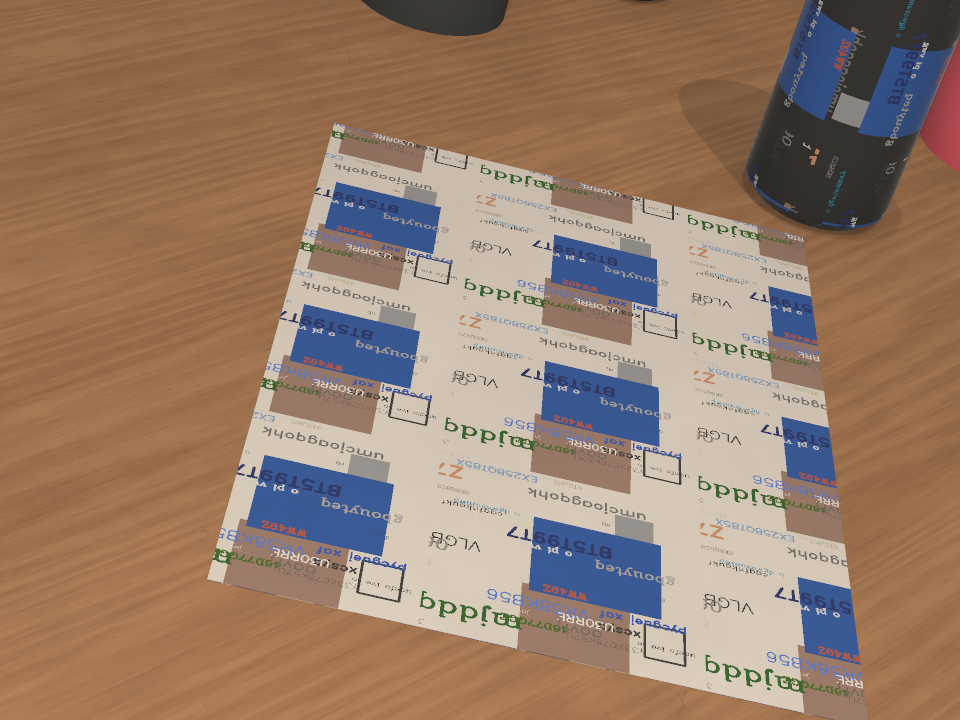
Does the gap between the lens and point (593, 507) exceed 40 centimeters? True or false? Answer: True.
Pick the nearer of point (370, 183) and point (697, 577). Answer: Point (697, 577).
What is the direct line distance between point (355, 555) and point (448, 582) (cm)? Answer: 3.1 centimeters.
What's the distance between point (370, 183) and point (593, 507) (cm)? Answer: 20.3 centimeters.
From where this photo was taken, how far away is point (448, 582) (cm)? Answer: 61.3 centimeters.
Estimate the distance that separates point (745, 282) and point (697, 577). (in cm) Answer: 19.6 centimeters.
From where the camera is, is point (355, 555) the more distant one compared to point (745, 282)? True or false? Answer: False.
Estimate the camera's range to point (490, 89). (in cm) Answer: 89.3 centimeters.
